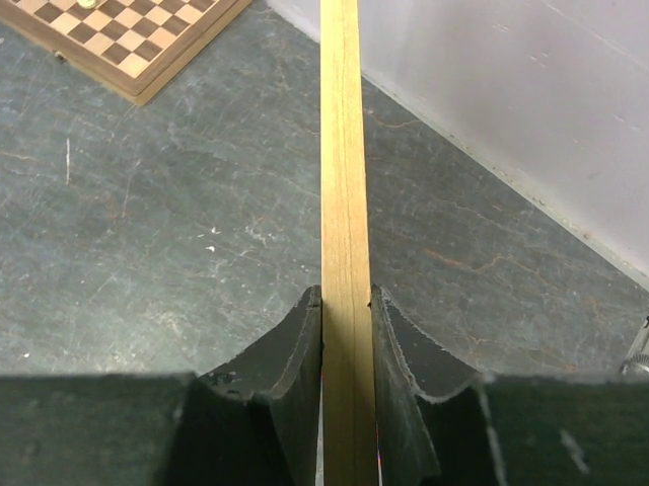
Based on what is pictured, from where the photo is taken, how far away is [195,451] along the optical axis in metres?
0.04

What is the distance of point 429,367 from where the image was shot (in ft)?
0.26

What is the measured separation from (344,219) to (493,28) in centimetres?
46.5

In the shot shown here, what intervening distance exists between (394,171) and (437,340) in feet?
0.80

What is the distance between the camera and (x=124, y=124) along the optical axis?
62.4 cm

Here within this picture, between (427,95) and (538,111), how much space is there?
6.62 inches

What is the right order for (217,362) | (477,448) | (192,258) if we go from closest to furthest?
(477,448)
(217,362)
(192,258)

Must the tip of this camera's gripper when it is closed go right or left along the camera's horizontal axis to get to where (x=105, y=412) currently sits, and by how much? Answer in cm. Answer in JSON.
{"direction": "left", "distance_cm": 2.5}

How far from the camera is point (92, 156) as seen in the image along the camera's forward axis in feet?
1.98

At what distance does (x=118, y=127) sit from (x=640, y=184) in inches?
26.84

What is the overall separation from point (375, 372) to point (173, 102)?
2.020 feet

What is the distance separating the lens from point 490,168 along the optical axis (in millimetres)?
633

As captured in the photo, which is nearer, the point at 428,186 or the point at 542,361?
the point at 542,361

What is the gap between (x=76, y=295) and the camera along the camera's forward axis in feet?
1.76

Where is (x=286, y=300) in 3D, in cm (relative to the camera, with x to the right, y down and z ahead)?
(-4.6, 7.1, 54.9)

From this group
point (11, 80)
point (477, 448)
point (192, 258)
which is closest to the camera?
point (477, 448)

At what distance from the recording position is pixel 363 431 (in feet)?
0.39

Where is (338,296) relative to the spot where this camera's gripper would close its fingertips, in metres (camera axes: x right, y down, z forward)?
(-0.004, -0.002, -0.019)

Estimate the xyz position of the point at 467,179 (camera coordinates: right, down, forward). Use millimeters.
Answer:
(209, -92, 624)

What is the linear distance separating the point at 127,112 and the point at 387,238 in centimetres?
40.5

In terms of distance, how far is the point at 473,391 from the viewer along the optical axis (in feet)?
0.12

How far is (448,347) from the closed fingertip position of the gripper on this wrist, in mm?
431

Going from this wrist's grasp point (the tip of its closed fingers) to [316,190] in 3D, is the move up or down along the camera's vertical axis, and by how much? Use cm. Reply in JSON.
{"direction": "up", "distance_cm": 8.9}

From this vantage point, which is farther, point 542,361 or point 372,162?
point 372,162

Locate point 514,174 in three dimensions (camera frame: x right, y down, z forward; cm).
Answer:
(27.9, -10.0, 62.3)

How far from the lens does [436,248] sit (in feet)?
1.92

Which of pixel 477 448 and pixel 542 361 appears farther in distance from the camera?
pixel 542 361
